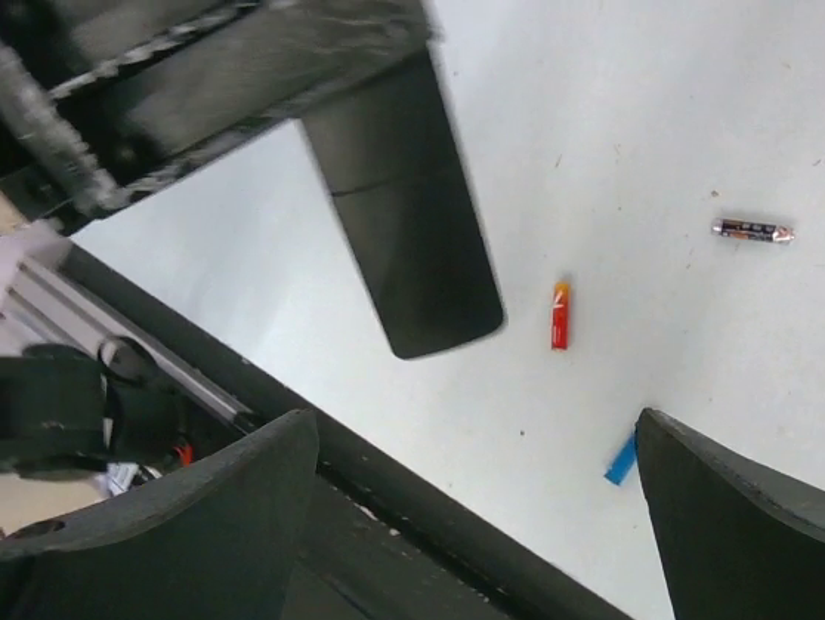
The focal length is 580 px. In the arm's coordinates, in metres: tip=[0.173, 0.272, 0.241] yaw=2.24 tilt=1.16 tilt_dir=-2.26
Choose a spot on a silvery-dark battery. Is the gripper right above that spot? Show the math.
Silvery-dark battery: at (728, 228)
Going straight down, the gripper lands at: (638, 459)
Error right in the image ≈ 0.061 m
Error up in the image ≈ 0.130 m
Image right, in the arm's axes = (cos(yaw), sin(yaw)) = (cos(2.24), sin(2.24)) = (-0.620, 0.784)
Image up, in the arm's axes = (-sin(yaw), cos(yaw)) = (-0.784, -0.620)
Move = error right × image right + error up × image up = 0.061 × (-0.620, 0.784) + 0.130 × (-0.784, -0.620) = (-0.140, -0.033) m
New position = tip + move = (0.173, 0.272) + (-0.140, -0.033) = (0.033, 0.239) m
Distance to move = √((-0.140)² + (-0.033)²) = 0.144 m
Lined up (within 0.02 m)? 0.144 ≥ 0.02, so no
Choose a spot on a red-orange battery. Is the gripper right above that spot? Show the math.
Red-orange battery: at (559, 299)
Going straight down, the gripper lands at: (638, 459)
Error right in the image ≈ -0.042 m
Error up in the image ≈ 0.102 m
Image right, in the arm's axes = (cos(yaw), sin(yaw)) = (cos(2.24), sin(2.24)) = (-0.620, 0.784)
Image up, in the arm's axes = (-sin(yaw), cos(yaw)) = (-0.784, -0.620)
Move = error right × image right + error up × image up = -0.042 × (-0.620, 0.784) + 0.102 × (-0.784, -0.620) = (-0.054, -0.096) m
New position = tip + move = (0.173, 0.272) + (-0.054, -0.096) = (0.119, 0.176) m
Distance to move = √((-0.054)² + (-0.096)²) = 0.110 m
Lined up (within 0.02 m)? 0.110 ≥ 0.02, so no
